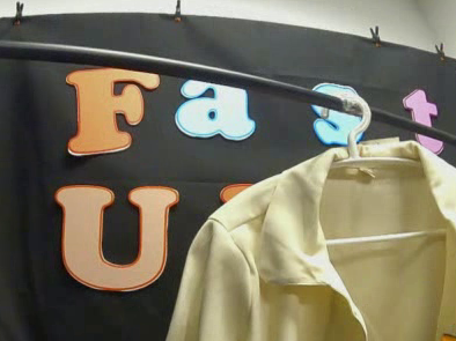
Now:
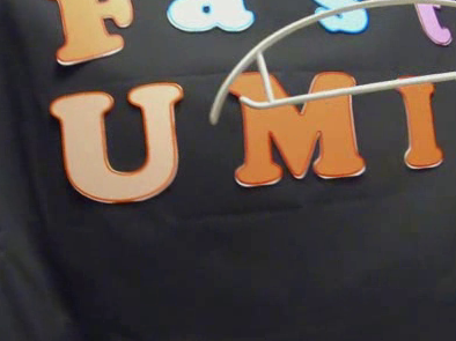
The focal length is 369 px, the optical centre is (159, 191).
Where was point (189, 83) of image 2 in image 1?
[185, 189]
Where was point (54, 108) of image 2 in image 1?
[59, 195]
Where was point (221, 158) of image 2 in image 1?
hidden
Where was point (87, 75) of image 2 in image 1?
[93, 168]
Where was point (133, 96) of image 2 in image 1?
[133, 195]
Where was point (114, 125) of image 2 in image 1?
[111, 220]
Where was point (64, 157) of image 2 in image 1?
[62, 243]
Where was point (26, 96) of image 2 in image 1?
[33, 178]
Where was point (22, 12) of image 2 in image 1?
[41, 92]
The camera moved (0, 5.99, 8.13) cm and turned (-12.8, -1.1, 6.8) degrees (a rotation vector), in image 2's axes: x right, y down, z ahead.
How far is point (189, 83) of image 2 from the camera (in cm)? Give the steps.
Match in image 1: (185, 189)
Lens distortion: too large to triangulate
Depth ≈ 86.8 cm
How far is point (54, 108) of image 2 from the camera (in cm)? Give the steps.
Match in image 1: (59, 195)
Lens distortion: too large to triangulate
Depth ≈ 90.5 cm
